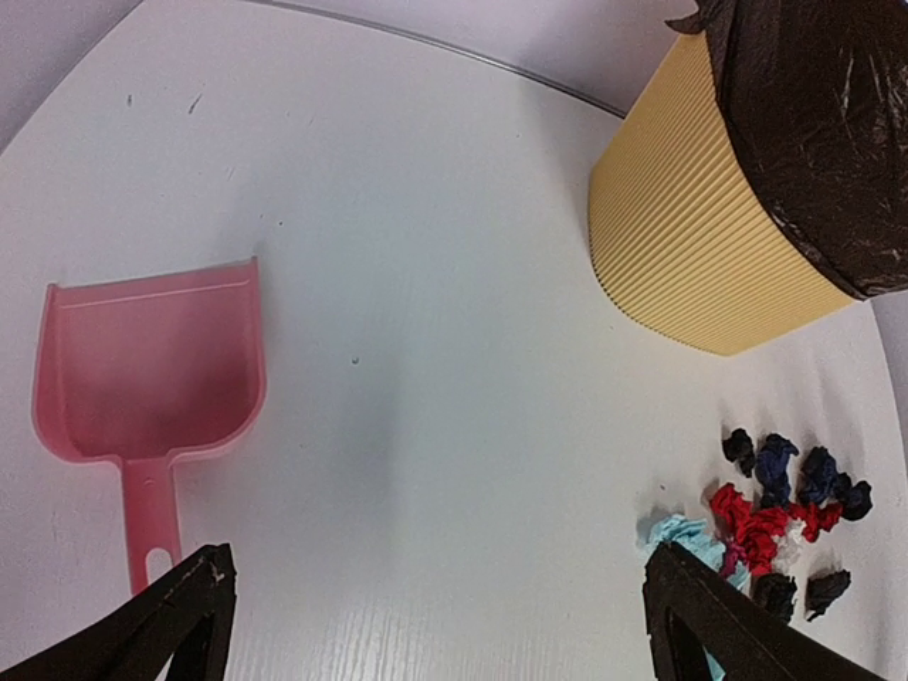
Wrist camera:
If a hook dragged the pink dustpan horizontally until it reached the nearer side edge of the picture, would it move left or right?
left
Taking the gripper as zero, is the pink dustpan's sideways error toward the camera's left or right?
left
